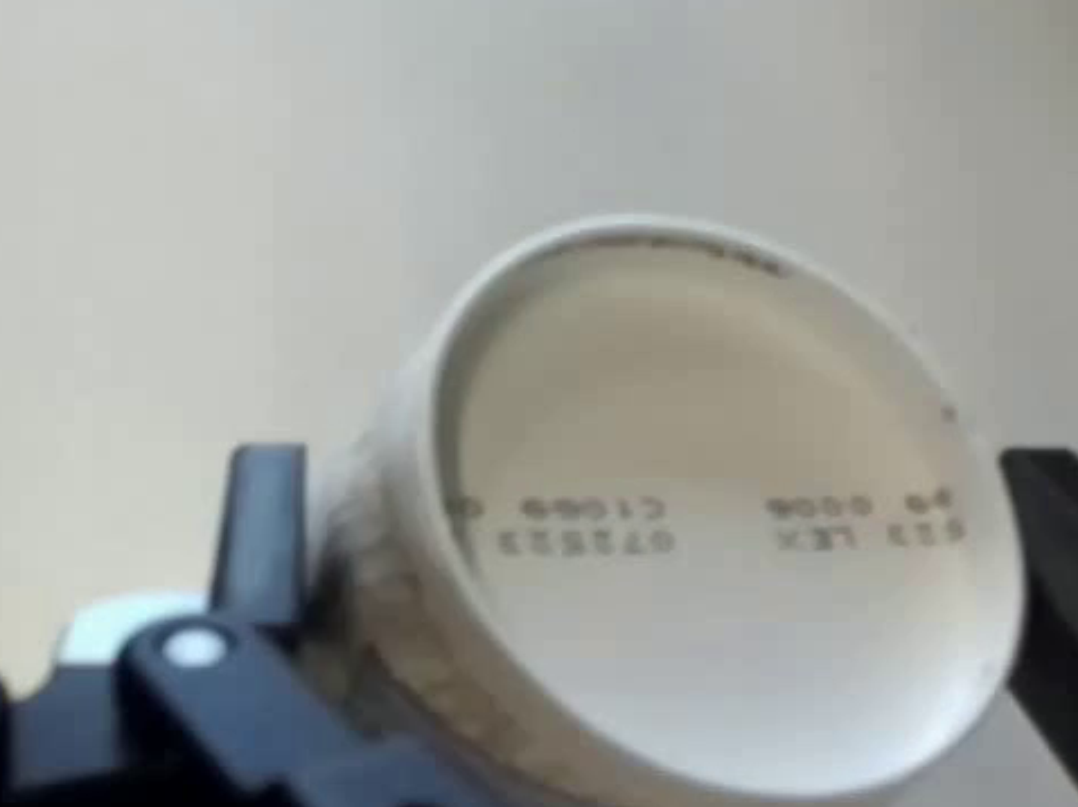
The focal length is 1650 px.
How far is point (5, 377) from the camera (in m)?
0.270
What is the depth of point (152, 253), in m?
0.291
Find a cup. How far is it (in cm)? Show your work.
Location: (673, 580)
Edges: (402, 373), (958, 738)
Apparent span = sqrt((958 - 402)**2 + (738 - 373)**2) = 665 px
Physical span ~ 5.9 cm
Depth = focal length * physical span / apparent span = 1650 * 5.9 / 665 = 14.6 cm
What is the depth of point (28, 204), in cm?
29.0
